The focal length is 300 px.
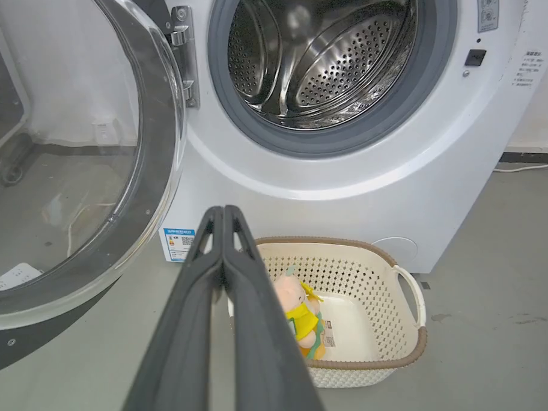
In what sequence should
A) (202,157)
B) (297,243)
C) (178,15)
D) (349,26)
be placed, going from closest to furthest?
(178,15) → (202,157) → (297,243) → (349,26)

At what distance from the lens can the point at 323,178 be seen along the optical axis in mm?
553

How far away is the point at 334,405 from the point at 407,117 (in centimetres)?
49.1

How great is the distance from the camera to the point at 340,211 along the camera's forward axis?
58.2cm

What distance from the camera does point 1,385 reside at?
47.1 centimetres

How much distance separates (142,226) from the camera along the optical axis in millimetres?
301

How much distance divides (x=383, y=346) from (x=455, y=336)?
18.1 centimetres

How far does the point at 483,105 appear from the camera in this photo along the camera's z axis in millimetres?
461

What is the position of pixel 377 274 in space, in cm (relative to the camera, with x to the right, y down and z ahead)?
(19.6, 13.4, 60.2)

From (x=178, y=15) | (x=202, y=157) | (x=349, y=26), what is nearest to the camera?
(x=178, y=15)

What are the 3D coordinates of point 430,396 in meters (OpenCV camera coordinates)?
(0.269, 0.332, 0.543)

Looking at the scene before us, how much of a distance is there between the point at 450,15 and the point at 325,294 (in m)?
0.53

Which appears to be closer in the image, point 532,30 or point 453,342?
point 532,30

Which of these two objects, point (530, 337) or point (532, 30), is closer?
point (532, 30)

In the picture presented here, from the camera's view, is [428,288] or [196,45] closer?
[196,45]

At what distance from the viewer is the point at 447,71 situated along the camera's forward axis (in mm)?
445

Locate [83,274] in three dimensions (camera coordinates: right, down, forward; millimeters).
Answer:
(-181, 66, 257)

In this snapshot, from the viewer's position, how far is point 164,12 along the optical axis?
1.101 feet

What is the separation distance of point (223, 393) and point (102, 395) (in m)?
0.22

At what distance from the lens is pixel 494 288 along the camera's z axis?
733mm

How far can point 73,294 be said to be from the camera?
9.20 inches

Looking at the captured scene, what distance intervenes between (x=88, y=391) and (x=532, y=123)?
1483 millimetres

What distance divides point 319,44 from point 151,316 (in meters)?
0.76
